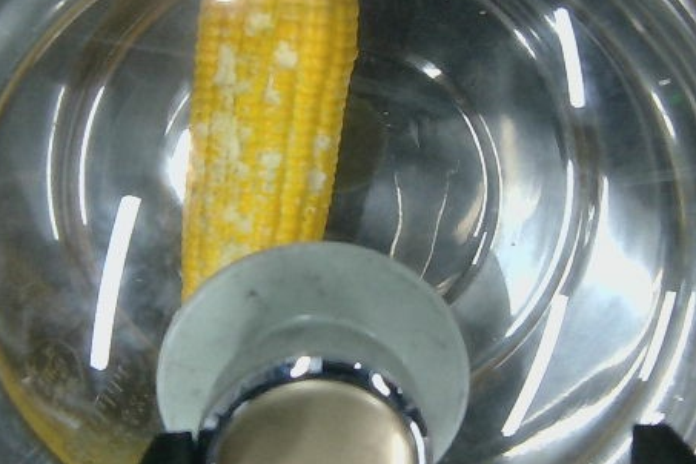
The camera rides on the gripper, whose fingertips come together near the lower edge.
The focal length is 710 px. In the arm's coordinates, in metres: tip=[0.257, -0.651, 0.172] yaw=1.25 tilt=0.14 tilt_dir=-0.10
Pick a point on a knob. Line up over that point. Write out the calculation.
Knob: pixel (314, 460)
Spot straight below the gripper: (409, 441)
Offset right in the image ≈ -0.021 m
Offset up in the image ≈ 0.011 m (measured parallel to the ground, though from here the point appears below the landing spot)
Image right, in the arm's axes = (cos(yaw), sin(yaw)) = (cos(1.25), sin(1.25)) = (0.315, 0.949)
Image up, in the arm's axes = (-sin(yaw), cos(yaw)) = (-0.949, 0.315)
Move = offset right · image right + offset up · image up = -0.021 · (0.315, 0.949) + 0.011 · (-0.949, 0.315) = (-0.017, -0.016) m
Target = tip + move = (0.257, -0.651) + (-0.017, -0.016) = (0.240, -0.667) m
Length of the move = √((-0.017)² + (-0.016)²) = 0.023 m
Lined up already (within 0.02 m)? 0.023 ≥ 0.02, so no
